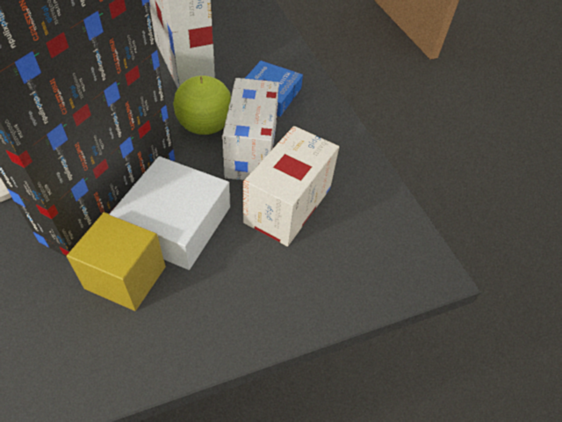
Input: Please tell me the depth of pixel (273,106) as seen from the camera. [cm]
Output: approx. 61.9 centimeters
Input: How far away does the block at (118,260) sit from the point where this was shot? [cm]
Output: approx. 46.9 centimeters
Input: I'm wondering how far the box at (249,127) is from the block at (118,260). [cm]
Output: approx. 23.4 centimeters
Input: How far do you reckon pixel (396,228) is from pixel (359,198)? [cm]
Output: approx. 6.5 centimeters
